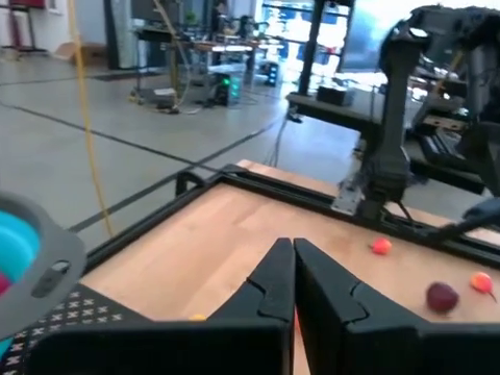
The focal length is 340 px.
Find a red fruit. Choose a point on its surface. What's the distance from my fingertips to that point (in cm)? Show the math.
Where the fingertips would meet: at (290, 249), depth ≈ 11.0 cm
Red fruit: at (442, 297), depth ≈ 52.1 cm
Ahead = object depth - fingertip depth = 52.1 - 11.0 = 41.1 cm
Right of the fingertips ≈ 27.5 cm
Down from the fingertips ≈ 14.7 cm
Straight-line distance = √(ahead² + right² + down²) = √(41.1² + 27.5² + 14.7²) = 51.6 cm
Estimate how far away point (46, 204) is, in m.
2.18
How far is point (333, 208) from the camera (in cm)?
76.4
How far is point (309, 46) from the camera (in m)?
1.23
